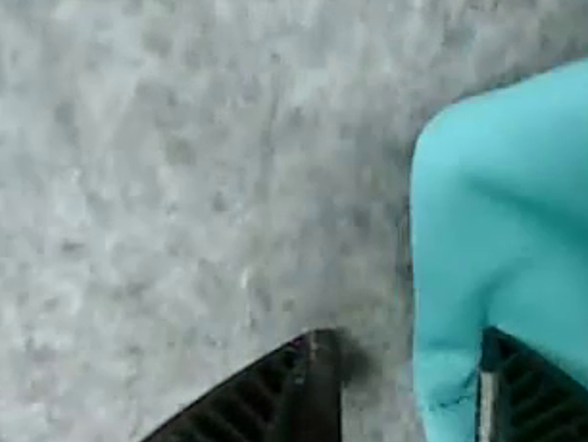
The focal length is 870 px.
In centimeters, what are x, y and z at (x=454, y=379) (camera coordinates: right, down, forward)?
(2.4, 2.3, 12.7)

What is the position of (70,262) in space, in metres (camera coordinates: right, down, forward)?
(-0.032, 0.006, 0.131)

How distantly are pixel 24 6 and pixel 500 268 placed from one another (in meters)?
0.074

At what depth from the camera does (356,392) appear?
139mm

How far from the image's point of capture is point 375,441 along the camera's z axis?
5.59 inches

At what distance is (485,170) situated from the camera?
11.9cm

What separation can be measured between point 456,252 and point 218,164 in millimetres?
36

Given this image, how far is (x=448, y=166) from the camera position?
0.394 feet

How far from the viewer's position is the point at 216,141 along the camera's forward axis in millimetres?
125

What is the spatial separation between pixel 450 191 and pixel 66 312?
6.0cm

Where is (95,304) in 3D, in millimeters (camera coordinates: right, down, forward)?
(-29, 12, 133)

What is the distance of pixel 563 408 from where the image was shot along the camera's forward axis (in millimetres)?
105

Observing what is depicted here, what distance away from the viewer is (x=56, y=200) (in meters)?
0.128

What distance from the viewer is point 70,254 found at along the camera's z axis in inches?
5.16

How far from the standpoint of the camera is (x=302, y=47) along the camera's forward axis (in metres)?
0.121

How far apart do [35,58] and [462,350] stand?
0.236 ft

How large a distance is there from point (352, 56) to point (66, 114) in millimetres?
40

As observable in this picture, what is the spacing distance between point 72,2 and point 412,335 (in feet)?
0.223
